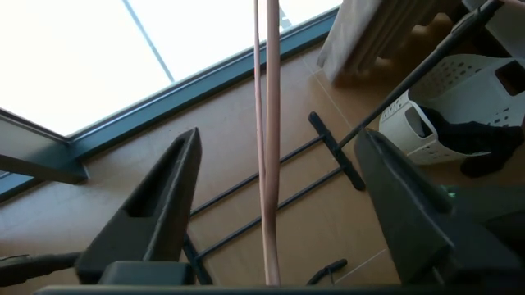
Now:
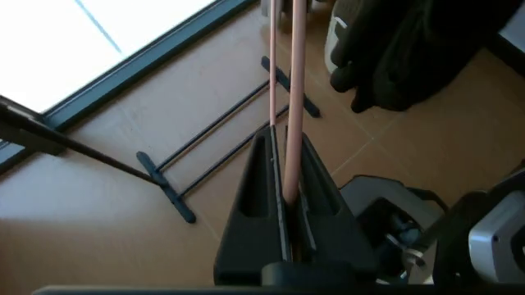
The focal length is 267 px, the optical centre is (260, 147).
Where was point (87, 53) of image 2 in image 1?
[126, 78]
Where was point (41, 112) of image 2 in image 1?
[67, 136]
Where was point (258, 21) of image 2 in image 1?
[311, 70]
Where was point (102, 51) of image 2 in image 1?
[143, 77]
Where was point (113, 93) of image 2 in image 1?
[146, 124]
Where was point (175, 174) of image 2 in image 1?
[198, 230]
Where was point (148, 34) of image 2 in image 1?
[192, 64]
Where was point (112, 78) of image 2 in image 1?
[148, 109]
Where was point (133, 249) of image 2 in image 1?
out of view
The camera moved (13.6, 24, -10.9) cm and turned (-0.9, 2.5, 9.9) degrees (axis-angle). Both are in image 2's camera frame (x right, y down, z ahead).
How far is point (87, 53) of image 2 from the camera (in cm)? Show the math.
Same point in image 1: (126, 78)
Lens distortion: small
With the camera's turn undone = (126, 78) rotated by (0.9, -2.5, -9.9) degrees = (100, 98)
Disparity in y = 98 − 53 = 45 px
Pixels from centre = 98 − 147 = -49 px
Depth = (focal length × move down − pixels from centre × move ahead) ÷ disparity = (267 × 24 − (-49) × (-10.9)) ÷ 45 = (6408 − 534.1) ÷ 45 = 5873.9 ÷ 45 = 130.5 cm
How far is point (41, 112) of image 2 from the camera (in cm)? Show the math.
Same point in image 1: (67, 136)
Lens distortion: small
With the camera's turn undone = (67, 136) rotated by (0.9, -2.5, -9.9) degrees = (49, 167)
Disparity in y = 167 − 112 = 55 px
Pixels from centre = 167 − 147 = 20 px
Depth = (focal length × move down − pixels from centre × move ahead) ÷ disparity = (267 × 24 − 20 × (-10.9)) ÷ 55 = (6408 − (-218)) ÷ 55 = 6626 ÷ 55 = 120.5 cm
